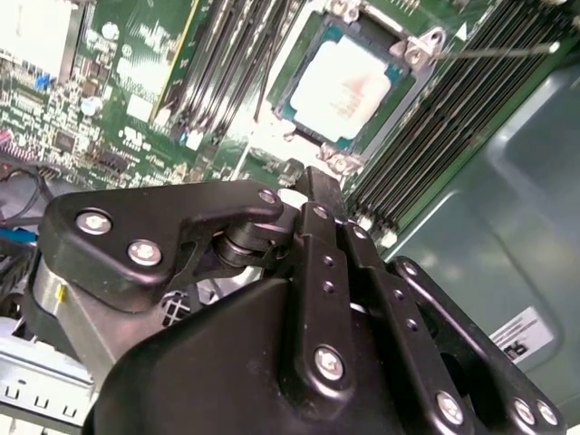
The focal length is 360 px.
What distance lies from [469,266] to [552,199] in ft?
0.156

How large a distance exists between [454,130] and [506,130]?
29mm

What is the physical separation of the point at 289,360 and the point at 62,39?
206 millimetres

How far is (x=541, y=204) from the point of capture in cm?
16.0

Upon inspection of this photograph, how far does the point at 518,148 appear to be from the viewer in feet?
0.625

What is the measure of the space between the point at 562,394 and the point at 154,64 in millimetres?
230

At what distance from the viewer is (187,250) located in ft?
0.316

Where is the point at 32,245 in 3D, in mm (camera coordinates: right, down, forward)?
(-186, 21, 258)

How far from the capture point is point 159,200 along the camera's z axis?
8.7 centimetres

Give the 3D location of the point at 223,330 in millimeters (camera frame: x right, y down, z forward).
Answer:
(-12, 21, 67)

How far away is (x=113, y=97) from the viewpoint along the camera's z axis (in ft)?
0.683

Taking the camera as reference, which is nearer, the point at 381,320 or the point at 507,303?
the point at 381,320

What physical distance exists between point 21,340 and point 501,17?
12.59 inches

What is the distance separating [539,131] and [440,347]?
0.462ft

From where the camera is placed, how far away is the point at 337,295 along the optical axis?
0.266 ft

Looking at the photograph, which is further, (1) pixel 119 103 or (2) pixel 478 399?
(1) pixel 119 103

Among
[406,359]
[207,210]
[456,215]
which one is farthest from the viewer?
[456,215]

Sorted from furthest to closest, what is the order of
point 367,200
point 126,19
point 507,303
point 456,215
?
point 367,200
point 456,215
point 126,19
point 507,303

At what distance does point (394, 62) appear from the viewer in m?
0.187

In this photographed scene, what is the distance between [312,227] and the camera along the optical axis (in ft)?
0.358

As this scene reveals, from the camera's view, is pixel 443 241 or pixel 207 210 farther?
pixel 443 241

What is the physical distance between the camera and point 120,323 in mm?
67

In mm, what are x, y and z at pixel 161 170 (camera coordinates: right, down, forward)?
(-82, -29, 233)
